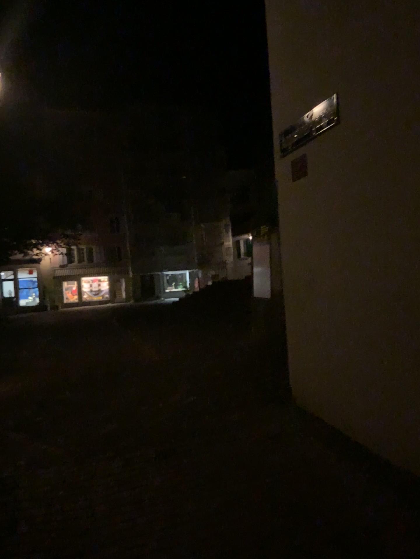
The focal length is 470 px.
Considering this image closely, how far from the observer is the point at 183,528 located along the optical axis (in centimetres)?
269

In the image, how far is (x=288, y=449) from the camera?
11.7ft

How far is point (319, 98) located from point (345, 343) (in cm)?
177

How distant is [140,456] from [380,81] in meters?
3.15

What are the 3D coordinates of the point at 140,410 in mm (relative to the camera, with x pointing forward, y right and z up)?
(4809, -709, -1410)

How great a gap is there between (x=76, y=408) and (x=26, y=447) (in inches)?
39.3

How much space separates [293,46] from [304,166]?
98 centimetres

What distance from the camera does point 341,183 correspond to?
322 centimetres

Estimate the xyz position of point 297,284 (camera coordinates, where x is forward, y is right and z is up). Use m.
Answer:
(3.90, 0.74, -0.09)

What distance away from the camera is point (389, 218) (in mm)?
2791

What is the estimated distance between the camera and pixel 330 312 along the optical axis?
3.48 metres

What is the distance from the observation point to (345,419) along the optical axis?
133 inches

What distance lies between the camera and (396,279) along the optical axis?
278 cm

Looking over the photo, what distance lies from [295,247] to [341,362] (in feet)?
3.40

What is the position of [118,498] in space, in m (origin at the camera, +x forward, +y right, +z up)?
(3.09, -0.60, -1.48)

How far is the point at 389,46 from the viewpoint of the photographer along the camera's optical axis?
105 inches

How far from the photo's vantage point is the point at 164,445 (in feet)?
12.7
